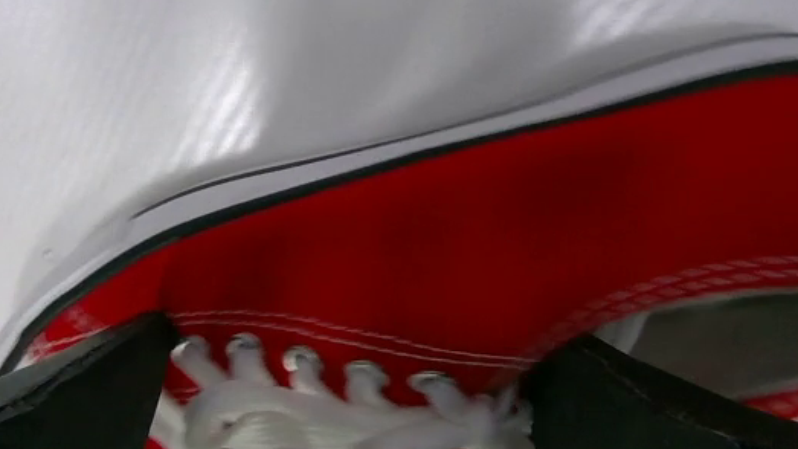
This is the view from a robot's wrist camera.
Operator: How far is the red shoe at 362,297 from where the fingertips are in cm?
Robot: 2.9 centimeters.
